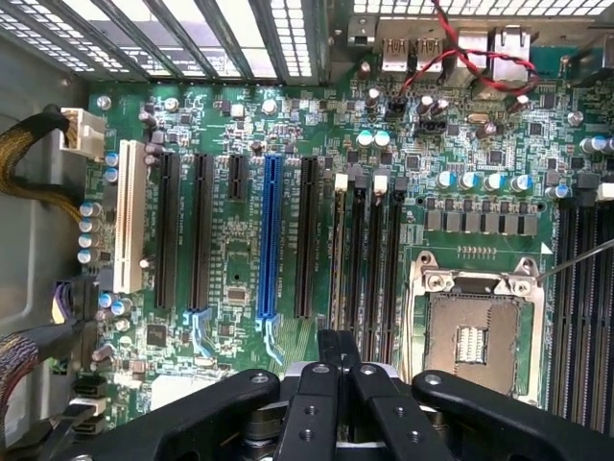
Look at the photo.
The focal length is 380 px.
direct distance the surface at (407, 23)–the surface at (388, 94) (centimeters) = 4
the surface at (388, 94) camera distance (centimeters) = 21
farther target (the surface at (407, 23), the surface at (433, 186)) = surface at (433, 186)
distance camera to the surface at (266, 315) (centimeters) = 21
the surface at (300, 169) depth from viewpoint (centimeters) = 22
